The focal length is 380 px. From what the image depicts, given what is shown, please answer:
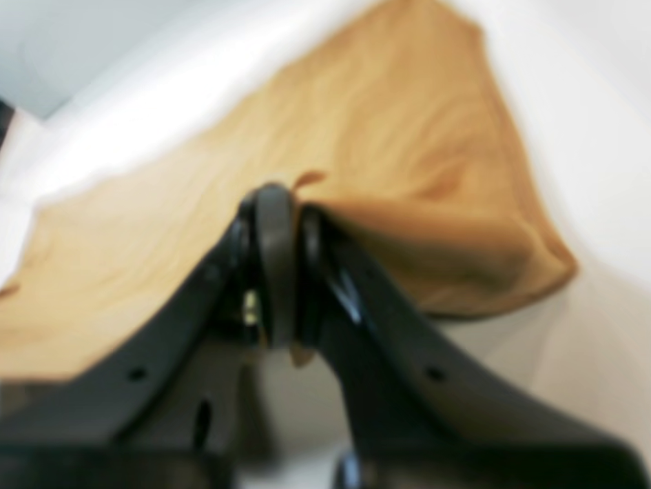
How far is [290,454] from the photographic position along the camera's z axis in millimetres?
231

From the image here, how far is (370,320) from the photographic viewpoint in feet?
0.228

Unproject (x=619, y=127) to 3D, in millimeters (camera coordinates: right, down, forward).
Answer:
(173, -69, 238)

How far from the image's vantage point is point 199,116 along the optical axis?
1.492 feet

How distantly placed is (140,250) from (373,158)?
256mm

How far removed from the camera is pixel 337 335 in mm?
86

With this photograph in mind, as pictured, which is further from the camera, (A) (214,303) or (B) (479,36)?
(B) (479,36)

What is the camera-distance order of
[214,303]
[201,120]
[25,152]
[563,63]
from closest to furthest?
1. [214,303]
2. [563,63]
3. [201,120]
4. [25,152]

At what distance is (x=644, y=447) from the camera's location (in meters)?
0.169

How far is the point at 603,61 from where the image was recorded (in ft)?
0.864

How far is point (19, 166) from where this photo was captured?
662 mm

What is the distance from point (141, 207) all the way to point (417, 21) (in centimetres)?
34.3

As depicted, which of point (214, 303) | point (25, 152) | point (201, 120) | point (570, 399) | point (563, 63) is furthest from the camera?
point (25, 152)

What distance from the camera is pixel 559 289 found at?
20.9 centimetres

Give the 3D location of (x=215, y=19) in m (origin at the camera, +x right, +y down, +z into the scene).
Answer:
(-0.167, -0.341, 0.559)

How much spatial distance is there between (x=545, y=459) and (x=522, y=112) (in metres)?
0.277

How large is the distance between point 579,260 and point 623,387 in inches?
2.54

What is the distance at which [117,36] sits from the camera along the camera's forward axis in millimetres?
602

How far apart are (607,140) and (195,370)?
26.9 centimetres

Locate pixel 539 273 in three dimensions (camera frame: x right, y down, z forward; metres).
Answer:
(0.107, 0.015, 0.200)

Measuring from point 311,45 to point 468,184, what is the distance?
10.67 inches

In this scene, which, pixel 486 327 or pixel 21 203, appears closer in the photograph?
pixel 486 327

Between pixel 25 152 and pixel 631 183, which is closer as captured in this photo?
pixel 631 183
